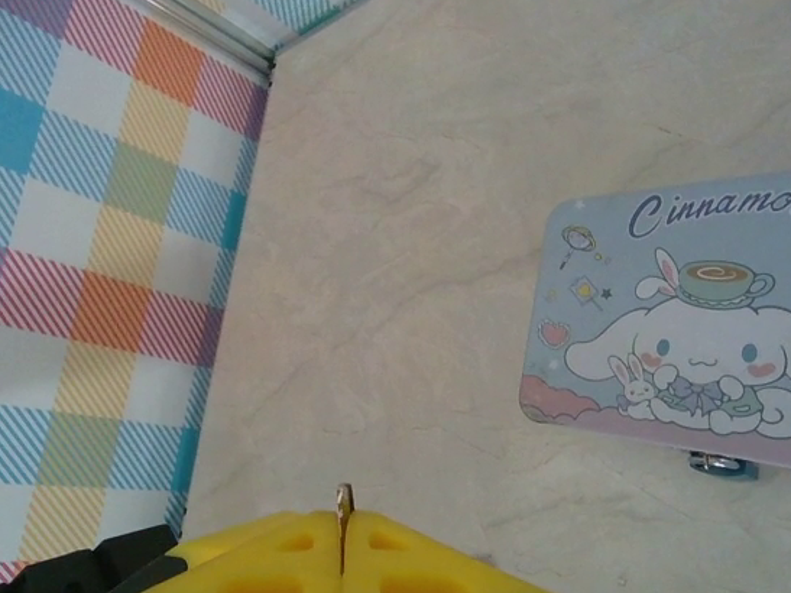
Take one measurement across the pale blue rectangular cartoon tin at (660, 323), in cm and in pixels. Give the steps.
Actual span ≈ 12.7 cm
Endpoints: (660, 190), (660, 443)
Span in pixels = 443 - 190 = 253 px
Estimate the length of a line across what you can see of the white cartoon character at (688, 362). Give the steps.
Actual span ≈ 7.7 cm
Endpoints: (677, 422), (709, 262)
Span in pixels = √((709 - 677)² + (422 - 262)²) = 163 px
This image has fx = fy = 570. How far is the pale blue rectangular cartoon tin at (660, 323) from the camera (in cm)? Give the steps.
Distance = focal length · actual span / span in pixels = 570 · 12.7 / 253 = 28.6 cm
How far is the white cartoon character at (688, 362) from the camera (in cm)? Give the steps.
Distance = focal length · actual span / span in pixels = 570 · 7.7 / 163 = 26.9 cm
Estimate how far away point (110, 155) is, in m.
0.717
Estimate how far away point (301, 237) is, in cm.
64.9
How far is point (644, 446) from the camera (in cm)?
33.6
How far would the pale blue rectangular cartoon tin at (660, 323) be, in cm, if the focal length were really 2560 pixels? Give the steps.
Distance = focal length · actual span / span in pixels = 2560 · 12.7 / 253 = 128.5 cm
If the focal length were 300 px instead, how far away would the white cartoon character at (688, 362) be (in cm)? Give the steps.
Distance = focal length · actual span / span in pixels = 300 · 7.7 / 163 = 14.2 cm
